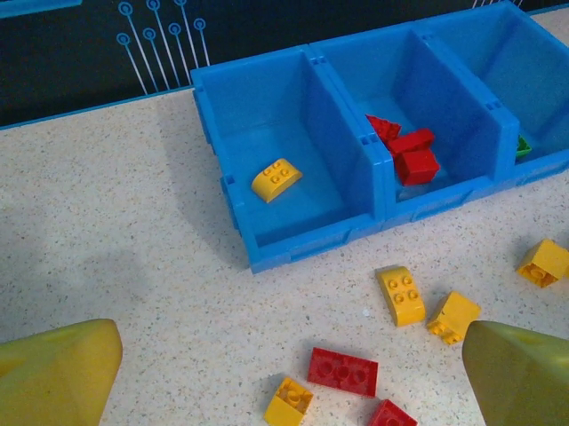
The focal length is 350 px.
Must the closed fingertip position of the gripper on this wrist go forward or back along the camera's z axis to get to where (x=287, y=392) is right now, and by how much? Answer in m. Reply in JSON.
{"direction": "forward", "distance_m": 0.231}

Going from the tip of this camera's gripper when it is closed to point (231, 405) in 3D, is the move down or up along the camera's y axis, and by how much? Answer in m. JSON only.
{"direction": "down", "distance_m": 0.152}

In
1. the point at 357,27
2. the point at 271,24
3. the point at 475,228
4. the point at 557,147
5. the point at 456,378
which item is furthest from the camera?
the point at 357,27

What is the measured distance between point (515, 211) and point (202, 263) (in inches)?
15.67

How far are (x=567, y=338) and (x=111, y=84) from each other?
0.686 metres

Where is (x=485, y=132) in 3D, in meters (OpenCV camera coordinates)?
(0.225, -0.089, 0.382)

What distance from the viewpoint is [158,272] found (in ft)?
1.315

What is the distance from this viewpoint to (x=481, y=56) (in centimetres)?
52.3

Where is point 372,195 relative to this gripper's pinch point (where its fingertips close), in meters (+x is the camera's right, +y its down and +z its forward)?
(0.089, -0.052, 0.265)

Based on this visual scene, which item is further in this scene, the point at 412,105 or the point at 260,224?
the point at 412,105

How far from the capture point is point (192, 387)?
340 millimetres

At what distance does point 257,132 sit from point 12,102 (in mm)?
375

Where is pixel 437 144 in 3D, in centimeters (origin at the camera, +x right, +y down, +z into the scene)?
(20.8, -9.3, 46.8)

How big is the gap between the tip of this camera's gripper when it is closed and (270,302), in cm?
29.8

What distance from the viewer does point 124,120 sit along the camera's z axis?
52.5 cm

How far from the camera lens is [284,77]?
17.62 inches

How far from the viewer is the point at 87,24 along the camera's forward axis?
1.517 feet

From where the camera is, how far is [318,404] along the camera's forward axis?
1.088 feet

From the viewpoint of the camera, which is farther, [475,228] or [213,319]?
[475,228]

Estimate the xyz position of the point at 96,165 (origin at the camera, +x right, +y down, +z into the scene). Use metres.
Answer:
(-0.264, -0.066, 0.482)

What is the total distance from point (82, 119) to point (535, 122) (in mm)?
665

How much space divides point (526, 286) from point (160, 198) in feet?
1.491

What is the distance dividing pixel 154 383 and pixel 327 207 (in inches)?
10.83

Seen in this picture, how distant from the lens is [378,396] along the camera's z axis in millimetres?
335

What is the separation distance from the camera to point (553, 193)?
1.485 feet

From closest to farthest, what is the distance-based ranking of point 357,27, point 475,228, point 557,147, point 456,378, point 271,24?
point 456,378
point 475,228
point 557,147
point 271,24
point 357,27

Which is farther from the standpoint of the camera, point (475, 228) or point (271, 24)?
point (271, 24)
